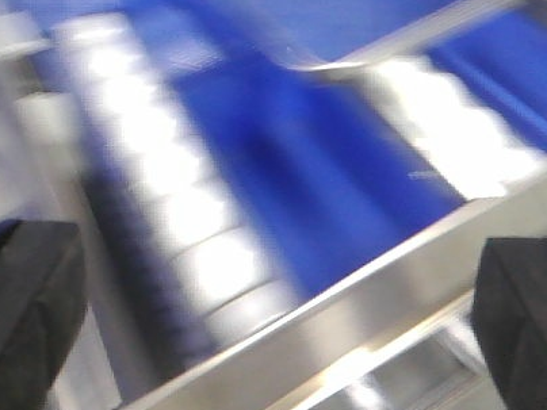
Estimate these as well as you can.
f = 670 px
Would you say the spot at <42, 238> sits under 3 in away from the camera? no
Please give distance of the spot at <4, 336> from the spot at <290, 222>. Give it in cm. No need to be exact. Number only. 70
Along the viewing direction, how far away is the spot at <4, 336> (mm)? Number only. 96
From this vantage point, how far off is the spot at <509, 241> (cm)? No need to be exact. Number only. 12
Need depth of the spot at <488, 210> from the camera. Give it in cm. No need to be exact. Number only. 32
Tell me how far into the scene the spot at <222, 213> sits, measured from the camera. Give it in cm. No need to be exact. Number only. 39
